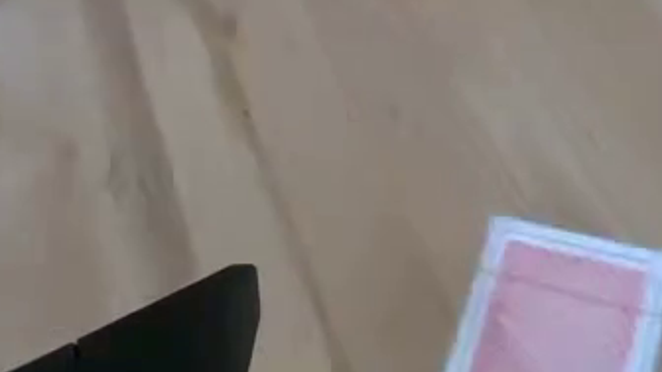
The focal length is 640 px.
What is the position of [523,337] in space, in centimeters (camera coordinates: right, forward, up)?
(6.3, 20.1, -4.9)

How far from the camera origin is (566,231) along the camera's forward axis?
8.22 inches

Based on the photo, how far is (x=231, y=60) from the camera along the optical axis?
1.012 ft

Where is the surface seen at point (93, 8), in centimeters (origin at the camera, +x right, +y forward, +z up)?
(-12.1, 35.2, 9.2)

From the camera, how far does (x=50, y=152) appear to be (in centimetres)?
32.3

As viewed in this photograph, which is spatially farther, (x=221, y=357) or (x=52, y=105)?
(x=52, y=105)

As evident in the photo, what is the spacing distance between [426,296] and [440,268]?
12 millimetres

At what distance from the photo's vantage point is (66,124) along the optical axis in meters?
0.326

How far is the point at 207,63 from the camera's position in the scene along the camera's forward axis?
1.024 ft

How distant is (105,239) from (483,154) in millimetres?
167

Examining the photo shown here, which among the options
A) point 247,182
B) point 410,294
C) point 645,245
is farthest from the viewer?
point 247,182

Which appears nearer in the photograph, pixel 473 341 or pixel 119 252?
pixel 473 341

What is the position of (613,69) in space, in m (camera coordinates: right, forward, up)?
(0.113, 0.242, 0.047)

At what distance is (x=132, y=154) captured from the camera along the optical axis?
0.306m

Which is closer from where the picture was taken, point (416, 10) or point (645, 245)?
point (645, 245)

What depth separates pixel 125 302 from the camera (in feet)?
0.911

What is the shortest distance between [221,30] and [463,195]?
149mm

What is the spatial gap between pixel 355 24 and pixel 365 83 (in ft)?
0.106

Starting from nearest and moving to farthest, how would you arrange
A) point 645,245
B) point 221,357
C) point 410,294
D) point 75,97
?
point 221,357 < point 645,245 < point 410,294 < point 75,97

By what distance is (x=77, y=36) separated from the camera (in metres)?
0.348

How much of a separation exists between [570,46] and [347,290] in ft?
0.441

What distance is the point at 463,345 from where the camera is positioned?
20.6 cm

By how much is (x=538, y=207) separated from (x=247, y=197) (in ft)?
0.397
